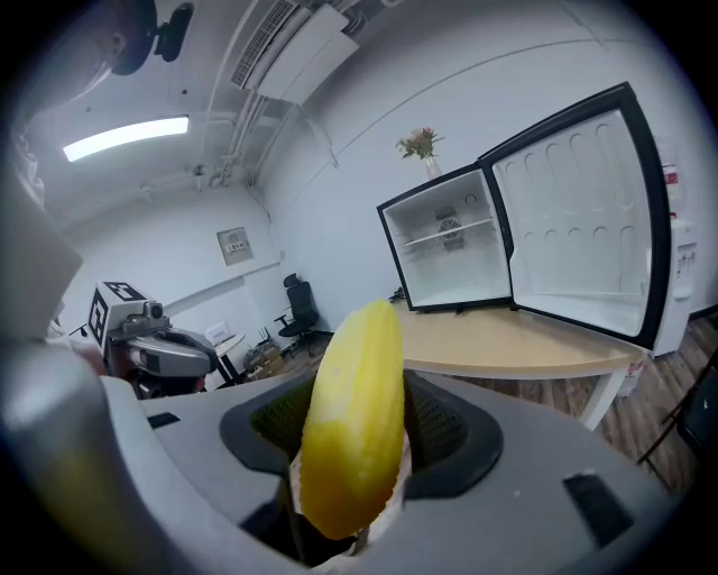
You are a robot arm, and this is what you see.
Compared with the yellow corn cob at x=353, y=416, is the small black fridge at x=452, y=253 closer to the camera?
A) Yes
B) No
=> B)
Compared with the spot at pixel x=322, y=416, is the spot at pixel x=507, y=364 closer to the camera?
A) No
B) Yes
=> A)
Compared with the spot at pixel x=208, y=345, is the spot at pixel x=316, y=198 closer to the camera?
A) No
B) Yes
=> A)
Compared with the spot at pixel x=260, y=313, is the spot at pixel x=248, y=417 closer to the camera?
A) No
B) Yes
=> B)
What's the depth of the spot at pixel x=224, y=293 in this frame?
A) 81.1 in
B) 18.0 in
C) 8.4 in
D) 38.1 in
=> A)
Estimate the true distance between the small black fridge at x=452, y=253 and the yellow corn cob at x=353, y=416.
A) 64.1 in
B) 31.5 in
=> B)
